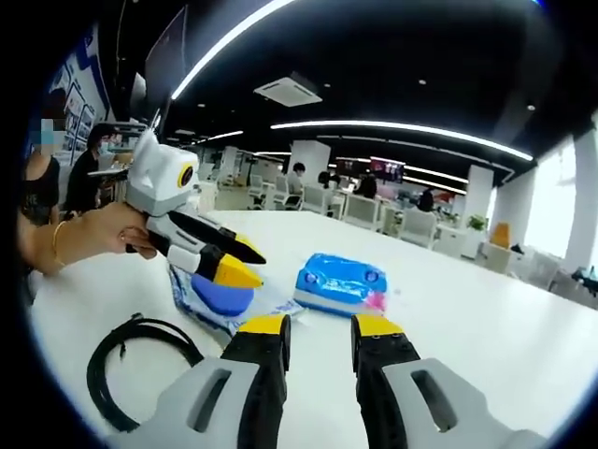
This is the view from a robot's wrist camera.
> Does the blue pack @ <339, 285> measure less than 10 cm from side to side? (Y/N)
Y
